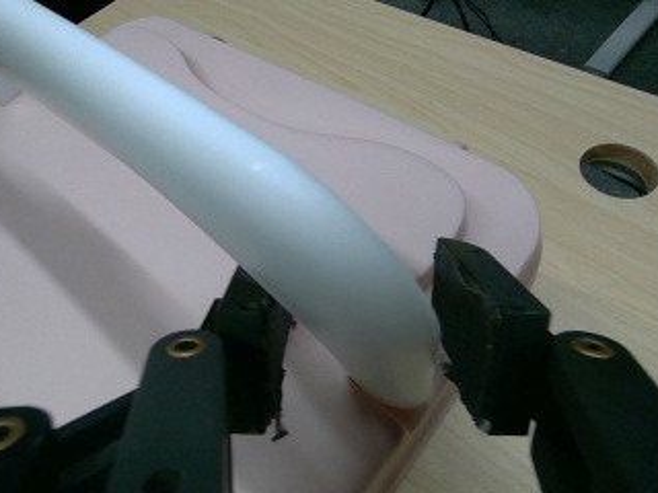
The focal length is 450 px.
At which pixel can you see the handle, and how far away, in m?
(227, 175), 0.062 m

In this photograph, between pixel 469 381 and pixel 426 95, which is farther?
pixel 426 95

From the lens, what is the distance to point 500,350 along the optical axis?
0.071 meters

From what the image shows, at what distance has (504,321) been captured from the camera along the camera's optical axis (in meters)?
0.070

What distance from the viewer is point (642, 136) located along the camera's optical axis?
32.2 cm

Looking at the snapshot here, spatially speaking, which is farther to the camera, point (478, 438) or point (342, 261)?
point (478, 438)

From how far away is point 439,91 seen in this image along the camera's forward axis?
37.2cm

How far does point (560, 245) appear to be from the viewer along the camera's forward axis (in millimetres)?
284

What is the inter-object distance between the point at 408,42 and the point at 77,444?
16.69 inches

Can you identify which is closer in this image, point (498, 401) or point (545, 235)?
point (498, 401)

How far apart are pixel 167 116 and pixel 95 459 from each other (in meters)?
0.050

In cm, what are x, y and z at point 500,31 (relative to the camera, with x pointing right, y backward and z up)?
(52.6, -136.9, 65.9)

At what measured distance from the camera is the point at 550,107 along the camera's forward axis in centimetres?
34.7

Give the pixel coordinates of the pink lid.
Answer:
[42, 255]

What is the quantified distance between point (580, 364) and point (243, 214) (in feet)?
0.173

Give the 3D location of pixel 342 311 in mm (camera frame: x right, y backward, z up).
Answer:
(2, -64, -9)

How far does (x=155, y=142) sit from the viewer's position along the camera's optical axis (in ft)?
0.215

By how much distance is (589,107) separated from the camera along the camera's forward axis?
34.2 centimetres

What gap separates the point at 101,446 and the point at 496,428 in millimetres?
63
